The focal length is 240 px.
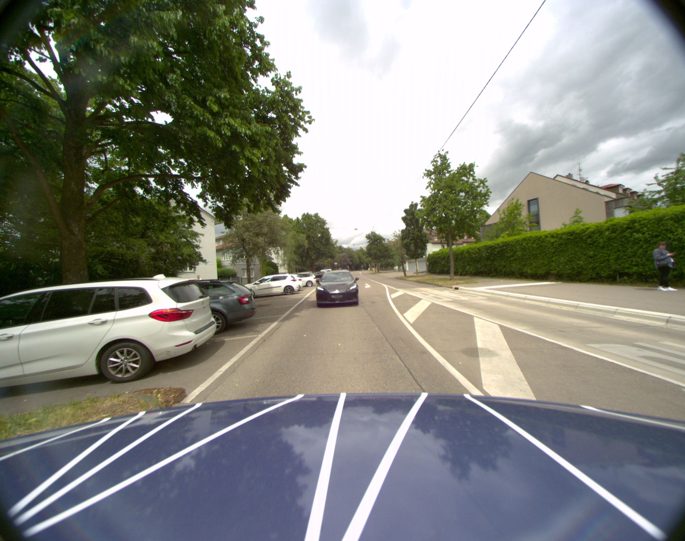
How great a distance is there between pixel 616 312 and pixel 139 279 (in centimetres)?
2256

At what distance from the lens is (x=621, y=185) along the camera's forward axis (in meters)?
29.9

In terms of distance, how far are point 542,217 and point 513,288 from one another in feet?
78.3

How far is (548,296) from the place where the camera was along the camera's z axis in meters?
9.58

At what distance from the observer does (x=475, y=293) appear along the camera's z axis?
1274cm

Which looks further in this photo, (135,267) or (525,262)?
(525,262)

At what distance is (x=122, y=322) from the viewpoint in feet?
12.0

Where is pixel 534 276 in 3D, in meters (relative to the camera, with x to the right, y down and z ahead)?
(12.06, 0.21, 15.19)

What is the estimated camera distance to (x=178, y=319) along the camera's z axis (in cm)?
399

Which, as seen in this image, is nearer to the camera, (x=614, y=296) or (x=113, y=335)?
(x=113, y=335)

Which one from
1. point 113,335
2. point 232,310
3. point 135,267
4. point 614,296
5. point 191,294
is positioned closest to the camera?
point 113,335

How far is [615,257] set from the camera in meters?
10.5

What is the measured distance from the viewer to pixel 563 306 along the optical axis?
25.4 ft

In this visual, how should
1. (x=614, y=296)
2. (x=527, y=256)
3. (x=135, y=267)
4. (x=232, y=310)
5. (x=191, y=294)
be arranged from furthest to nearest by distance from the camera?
(x=527, y=256)
(x=135, y=267)
(x=614, y=296)
(x=232, y=310)
(x=191, y=294)

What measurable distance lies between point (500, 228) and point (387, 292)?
659 inches

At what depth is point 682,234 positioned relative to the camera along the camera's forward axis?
833 cm

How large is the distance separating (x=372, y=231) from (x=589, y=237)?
50.1 metres

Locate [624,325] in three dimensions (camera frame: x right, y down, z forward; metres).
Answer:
(6.92, 1.28, 5.94)

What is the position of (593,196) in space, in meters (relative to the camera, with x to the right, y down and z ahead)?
(26.44, -8.12, 25.48)

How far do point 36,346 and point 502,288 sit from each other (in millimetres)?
16149

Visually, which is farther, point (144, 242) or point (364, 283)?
point (364, 283)

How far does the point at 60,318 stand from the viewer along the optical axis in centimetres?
366

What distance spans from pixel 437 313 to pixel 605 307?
15.4 feet
